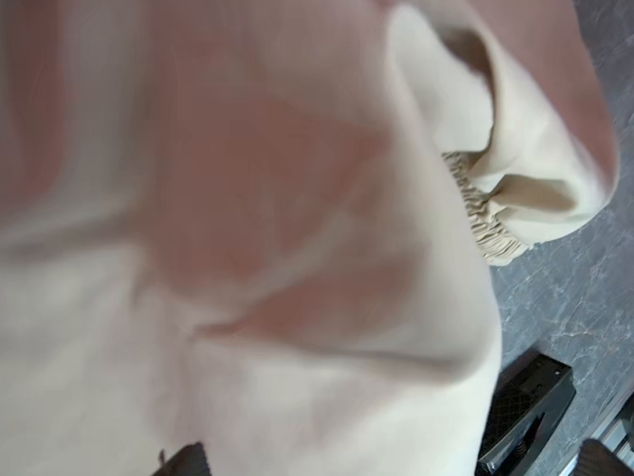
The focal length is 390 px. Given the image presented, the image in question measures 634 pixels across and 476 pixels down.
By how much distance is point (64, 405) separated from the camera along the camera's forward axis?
0.662ft

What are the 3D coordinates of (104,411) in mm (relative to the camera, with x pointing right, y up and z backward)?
(-96, -76, -204)

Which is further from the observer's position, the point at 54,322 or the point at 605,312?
the point at 605,312

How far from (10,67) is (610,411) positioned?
48.7 centimetres

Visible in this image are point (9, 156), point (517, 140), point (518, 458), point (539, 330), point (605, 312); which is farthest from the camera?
point (605, 312)

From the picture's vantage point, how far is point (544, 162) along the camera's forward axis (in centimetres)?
14.6

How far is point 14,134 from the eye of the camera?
7.55 inches

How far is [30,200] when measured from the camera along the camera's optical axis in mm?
195

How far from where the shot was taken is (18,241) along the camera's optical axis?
0.639 ft

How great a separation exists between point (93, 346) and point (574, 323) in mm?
343

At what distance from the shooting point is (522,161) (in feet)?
0.479

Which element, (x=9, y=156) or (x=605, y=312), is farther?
(x=605, y=312)

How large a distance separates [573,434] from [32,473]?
0.381 m

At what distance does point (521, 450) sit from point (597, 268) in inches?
6.46

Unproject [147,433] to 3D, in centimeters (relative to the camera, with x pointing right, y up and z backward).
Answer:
(-7.8, -8.8, -20.5)

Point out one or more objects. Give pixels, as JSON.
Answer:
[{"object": "fabric", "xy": [261, 257]}]

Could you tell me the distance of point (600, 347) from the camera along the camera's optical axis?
1.045ft

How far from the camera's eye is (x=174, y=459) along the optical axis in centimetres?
9.3
